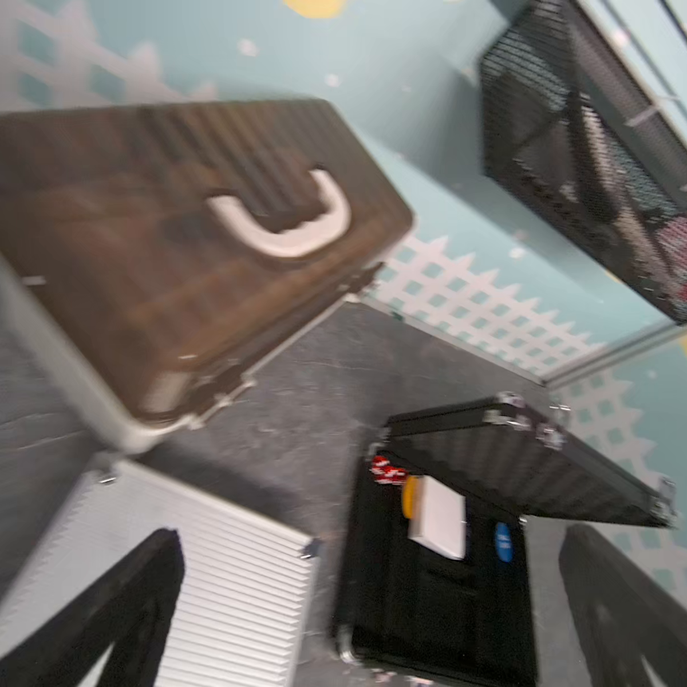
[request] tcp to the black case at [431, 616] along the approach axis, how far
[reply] 20.0 centimeters
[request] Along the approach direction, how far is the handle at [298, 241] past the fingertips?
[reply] 23.4 centimeters
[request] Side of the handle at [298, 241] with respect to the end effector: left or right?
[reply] left
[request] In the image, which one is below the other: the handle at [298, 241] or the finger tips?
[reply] the finger tips
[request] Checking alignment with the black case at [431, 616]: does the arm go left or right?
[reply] right
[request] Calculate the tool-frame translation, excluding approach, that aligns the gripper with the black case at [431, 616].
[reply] right: 7.1 centimeters, down: 39.6 centimeters
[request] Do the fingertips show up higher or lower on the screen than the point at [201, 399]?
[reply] lower
